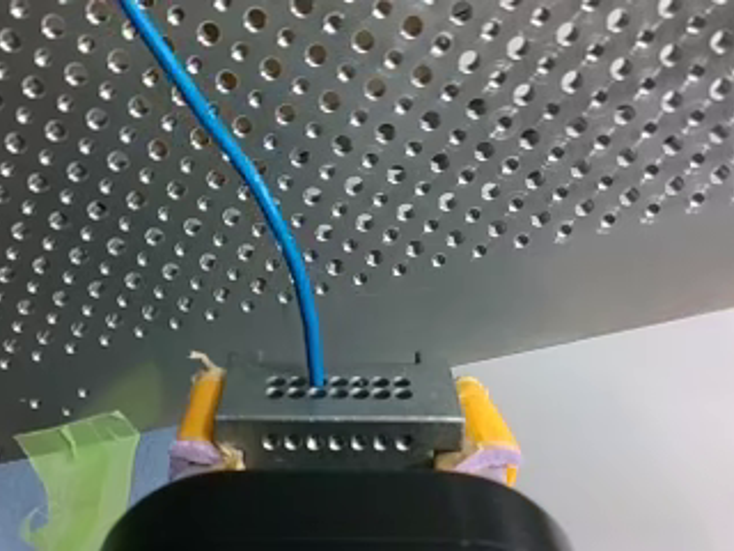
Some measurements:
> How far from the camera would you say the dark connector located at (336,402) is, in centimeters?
about 11.2 centimeters
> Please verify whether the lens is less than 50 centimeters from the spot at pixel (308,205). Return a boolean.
true
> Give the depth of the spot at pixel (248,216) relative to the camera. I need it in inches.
about 12.8 inches
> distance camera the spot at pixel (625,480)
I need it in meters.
about 0.425 meters
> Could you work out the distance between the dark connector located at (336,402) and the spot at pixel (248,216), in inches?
about 8.9 inches
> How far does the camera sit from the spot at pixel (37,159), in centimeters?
about 30.8 centimeters
